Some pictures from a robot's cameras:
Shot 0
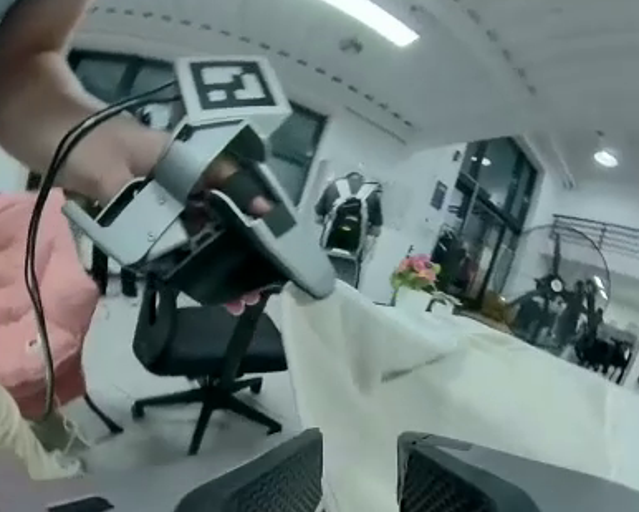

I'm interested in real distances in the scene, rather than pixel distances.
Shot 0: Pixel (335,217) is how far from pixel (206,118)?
Approximately 177 cm.

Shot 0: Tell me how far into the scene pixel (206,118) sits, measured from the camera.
Approximately 14 cm.

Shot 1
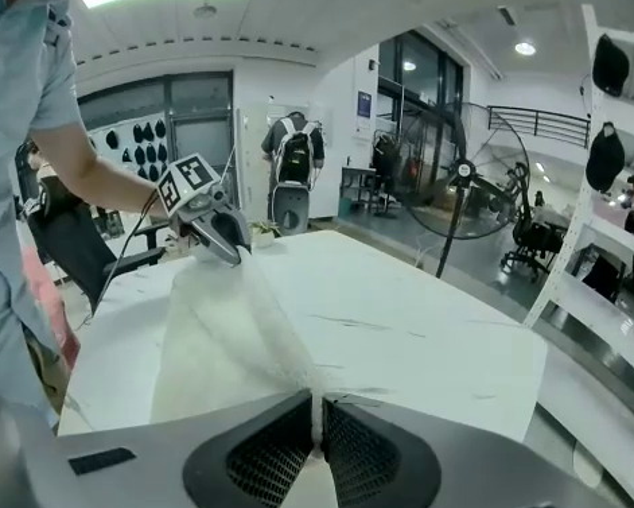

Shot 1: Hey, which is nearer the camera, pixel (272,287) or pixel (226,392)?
Pixel (226,392).

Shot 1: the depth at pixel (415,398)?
Approximately 17 cm.

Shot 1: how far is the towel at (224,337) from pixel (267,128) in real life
Approximately 281 cm.

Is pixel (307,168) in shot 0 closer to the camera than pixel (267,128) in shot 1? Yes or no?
No.

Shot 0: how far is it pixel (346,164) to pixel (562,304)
Approximately 255 cm.

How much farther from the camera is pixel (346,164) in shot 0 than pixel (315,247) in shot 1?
236 cm.

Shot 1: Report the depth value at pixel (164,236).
Approximately 261 cm.

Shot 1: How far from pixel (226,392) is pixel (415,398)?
Approximately 20 cm.

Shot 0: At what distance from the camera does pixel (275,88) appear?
Approximately 17 cm.

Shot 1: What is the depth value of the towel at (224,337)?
Approximately 24 cm.

